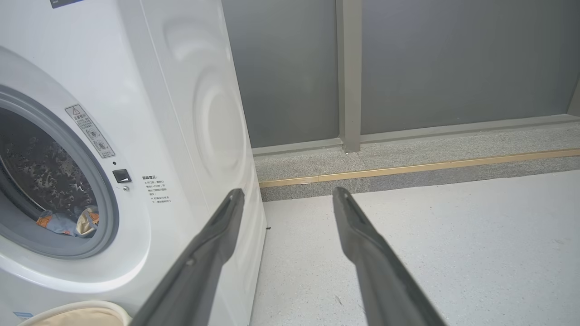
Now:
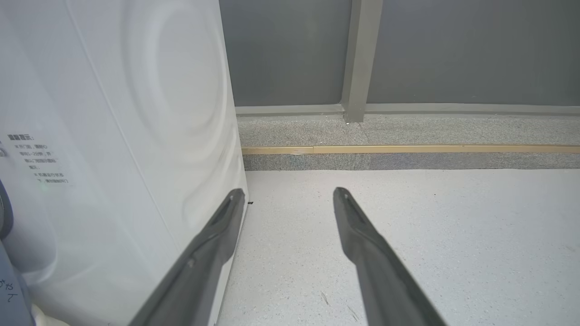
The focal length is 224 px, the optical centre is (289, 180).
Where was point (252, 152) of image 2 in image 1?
[266, 185]
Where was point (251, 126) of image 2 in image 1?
[264, 163]
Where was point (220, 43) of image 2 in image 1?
[240, 106]
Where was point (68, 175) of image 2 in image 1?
[171, 197]
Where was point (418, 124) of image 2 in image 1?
[409, 148]
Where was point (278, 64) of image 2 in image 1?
[283, 112]
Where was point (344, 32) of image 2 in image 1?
[334, 81]
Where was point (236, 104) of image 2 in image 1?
[252, 146]
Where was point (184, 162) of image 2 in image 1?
[224, 191]
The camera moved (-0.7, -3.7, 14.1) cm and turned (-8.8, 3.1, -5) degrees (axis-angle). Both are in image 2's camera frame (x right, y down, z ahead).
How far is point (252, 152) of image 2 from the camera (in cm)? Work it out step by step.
Same point in image 1: (266, 185)
Lens distortion: small
With the camera's turn undone = (266, 185) rotated by (8.8, -3.1, 5) degrees = (255, 148)
Parallax in y = 148 - 152 = -4 px, too small to triangulate
Depth by eye ≈ 90.9 cm
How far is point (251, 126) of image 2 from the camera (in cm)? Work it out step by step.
Same point in image 1: (264, 163)
Lens distortion: small
With the camera's turn undone = (264, 163) rotated by (8.8, -3.1, 5) degrees = (254, 125)
Parallax in x = 254 - 251 = 3 px, too small to triangulate
Depth by eye ≈ 104.8 cm
